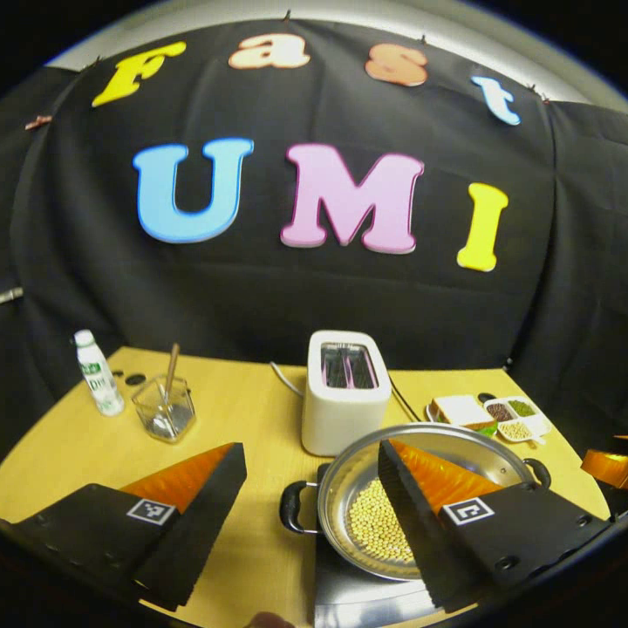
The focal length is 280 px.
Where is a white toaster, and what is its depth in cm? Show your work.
Pixel: (349, 378)
Endpoints: (305, 390), (388, 398)
Size in pixels = √((388 − 305)² + (398 − 390)²) = 83 px
True size ≈ 11.4 cm
Distance from the camera = focal length × true size / size in pixels = 280 × 11.4 / 83 = 38.5 cm
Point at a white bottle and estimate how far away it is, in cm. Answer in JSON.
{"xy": [92, 363], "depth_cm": 38.6}
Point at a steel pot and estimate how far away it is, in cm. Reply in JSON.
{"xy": [449, 441], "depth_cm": 32.6}
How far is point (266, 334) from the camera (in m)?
0.802
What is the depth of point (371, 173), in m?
0.621
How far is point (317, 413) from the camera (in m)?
0.373
